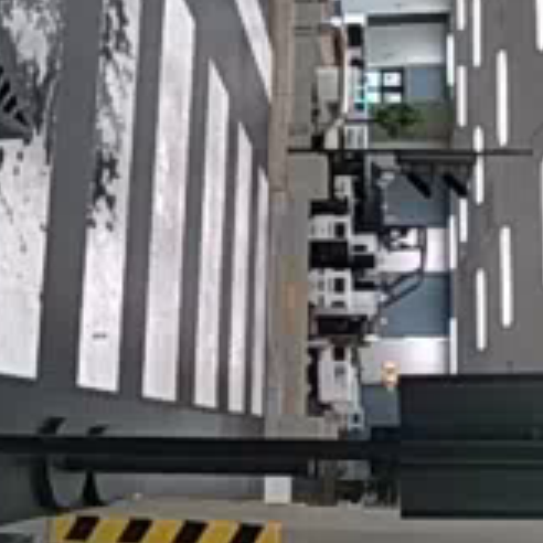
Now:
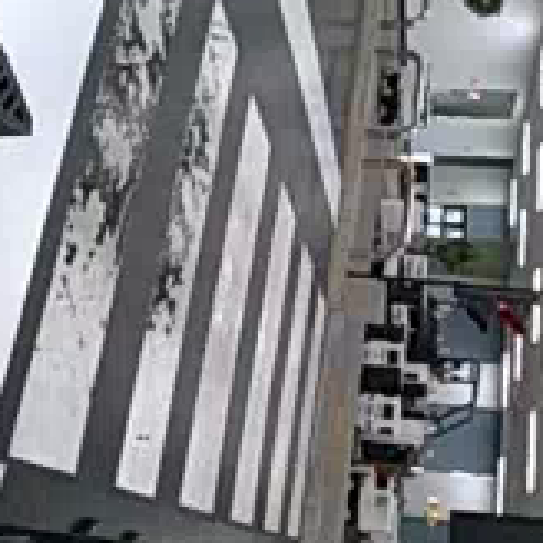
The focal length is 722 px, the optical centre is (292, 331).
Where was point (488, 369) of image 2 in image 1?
[434, 233]
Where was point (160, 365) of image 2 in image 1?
[107, 262]
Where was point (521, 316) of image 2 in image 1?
[464, 177]
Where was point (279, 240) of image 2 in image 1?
[214, 121]
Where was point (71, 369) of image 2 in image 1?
[17, 275]
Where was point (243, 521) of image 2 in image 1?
[207, 405]
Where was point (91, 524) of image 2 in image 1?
[58, 423]
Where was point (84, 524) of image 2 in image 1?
[51, 424]
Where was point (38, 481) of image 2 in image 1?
[0, 389]
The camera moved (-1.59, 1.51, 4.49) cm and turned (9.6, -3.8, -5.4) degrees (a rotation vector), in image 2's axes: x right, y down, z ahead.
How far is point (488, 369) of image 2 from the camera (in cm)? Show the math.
In image 1: (434, 233)
Lens distortion: small
Without the rotation = (434, 233) rotated by (-9.6, 3.8, 5.4) degrees = (486, 370)
Disparity in x = 486 - 488 = -2 px, too small to triangulate
Depth ~ 1146.8 cm
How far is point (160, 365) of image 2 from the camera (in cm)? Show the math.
In image 1: (107, 262)
Lens distortion: small
Without the rotation = (107, 262) rotated by (-9.6, 3.8, 5.4) degrees = (159, 369)
Disparity in y = 369 - 365 = 4 px, too small to triangulate
Depth ~ 296.2 cm
